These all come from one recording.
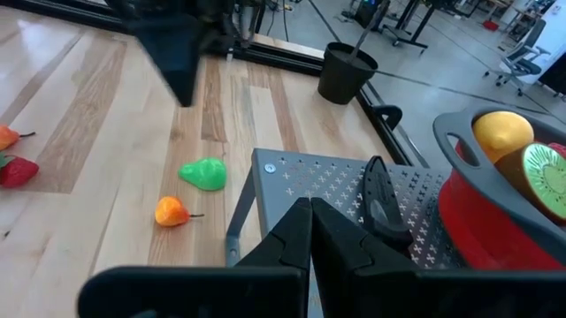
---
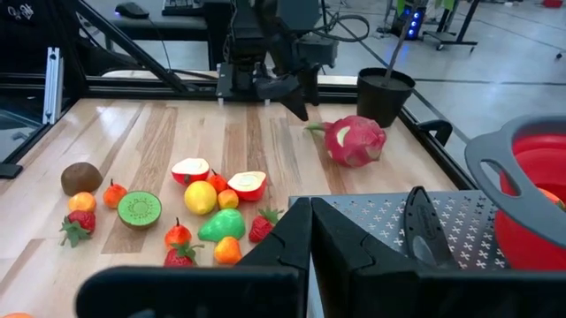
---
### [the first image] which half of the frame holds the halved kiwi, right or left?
right

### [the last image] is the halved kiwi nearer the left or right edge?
left

